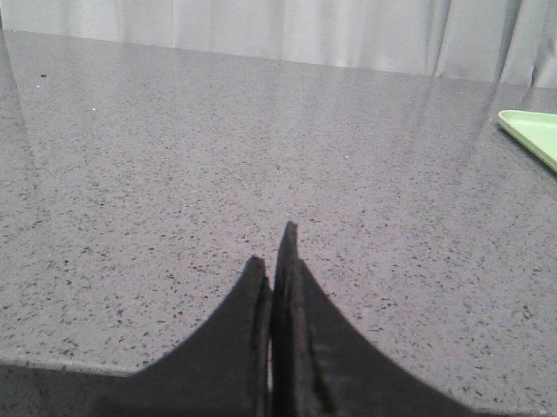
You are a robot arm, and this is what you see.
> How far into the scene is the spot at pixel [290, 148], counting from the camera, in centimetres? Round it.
39
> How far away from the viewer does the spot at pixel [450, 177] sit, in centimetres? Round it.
37
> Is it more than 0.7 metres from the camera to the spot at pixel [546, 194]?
no
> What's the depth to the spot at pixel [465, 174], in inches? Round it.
15
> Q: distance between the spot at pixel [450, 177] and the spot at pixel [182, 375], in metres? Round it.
0.34
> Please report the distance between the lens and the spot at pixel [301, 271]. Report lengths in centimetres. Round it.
11
